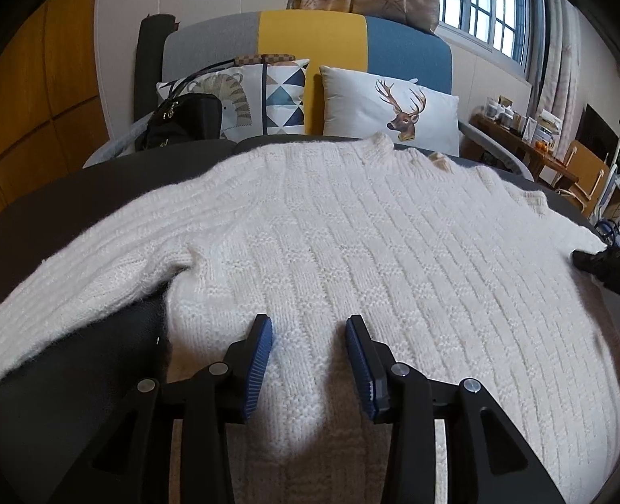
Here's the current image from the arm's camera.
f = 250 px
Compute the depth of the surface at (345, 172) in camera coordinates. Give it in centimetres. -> 23.6 centimeters
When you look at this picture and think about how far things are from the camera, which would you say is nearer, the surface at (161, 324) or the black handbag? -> the surface at (161, 324)
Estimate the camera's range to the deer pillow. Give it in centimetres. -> 64.2 centimeters
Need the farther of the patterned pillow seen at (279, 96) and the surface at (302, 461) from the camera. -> the patterned pillow seen at (279, 96)
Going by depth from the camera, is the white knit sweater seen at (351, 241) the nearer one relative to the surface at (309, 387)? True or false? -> false
